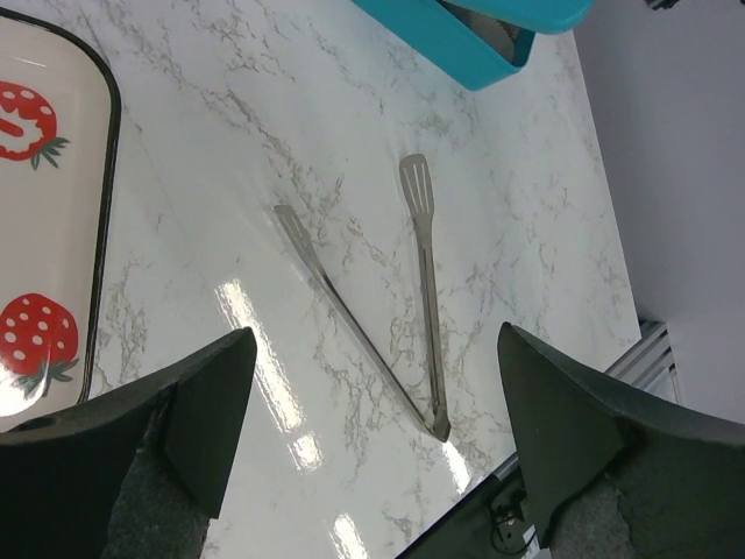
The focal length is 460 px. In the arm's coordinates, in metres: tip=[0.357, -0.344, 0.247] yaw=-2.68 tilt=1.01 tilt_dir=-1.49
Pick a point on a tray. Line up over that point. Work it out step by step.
Tray: pixel (58, 210)
Going straight down, the gripper lands at: (221, 312)
Offset right in the picture ~ -0.103 m
Offset up in the picture ~ 0.068 m
Picture right, in the arm's axes = (cos(yaw), sin(yaw)) = (cos(-2.68), sin(-2.68)) = (-0.895, -0.445)
Picture up, in the arm's axes = (-sin(yaw), cos(yaw)) = (0.445, -0.895)
Move = offset right * picture right + offset up * picture up = -0.103 * (-0.895, -0.445) + 0.068 * (0.445, -0.895) = (0.122, -0.015) m
Target = tip + move = (0.357, -0.344) + (0.122, -0.015) = (0.479, -0.359) m
Distance to move = sqrt(0.122**2 + (-0.015)**2) = 0.123 m
Lined up to begin with (within 0.02 m)? 0.123 >= 0.02, so no
